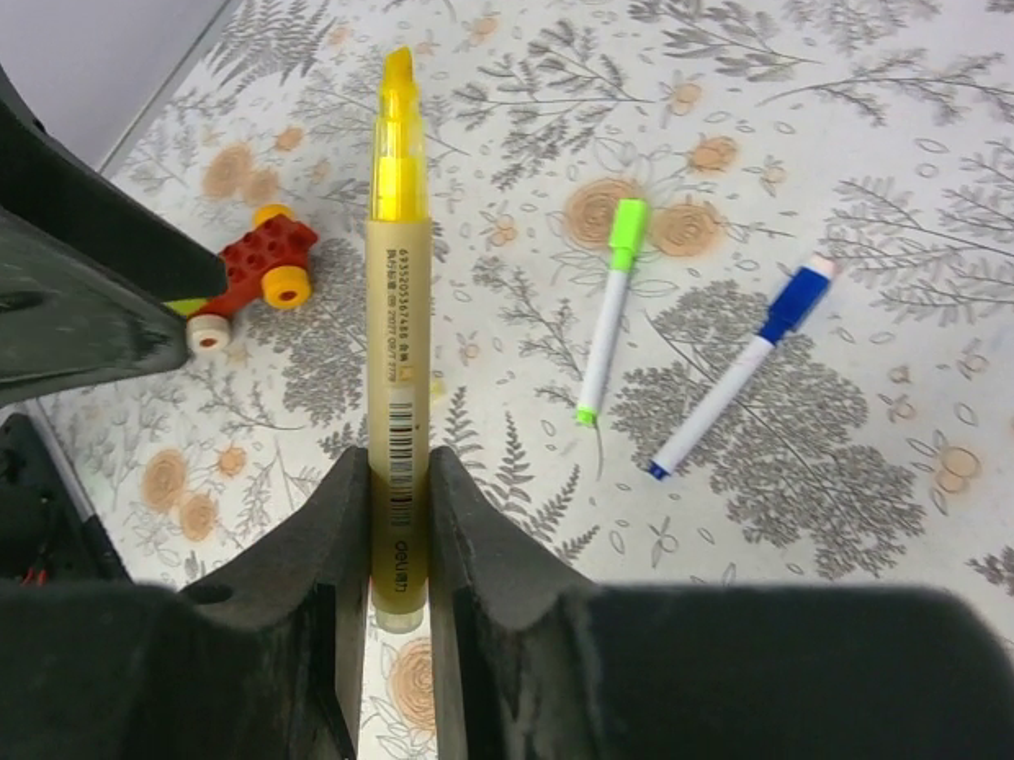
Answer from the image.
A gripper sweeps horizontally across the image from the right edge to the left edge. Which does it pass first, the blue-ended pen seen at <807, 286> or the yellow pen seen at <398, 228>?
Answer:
The blue-ended pen
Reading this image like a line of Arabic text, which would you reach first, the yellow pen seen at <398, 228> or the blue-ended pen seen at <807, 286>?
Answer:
The blue-ended pen
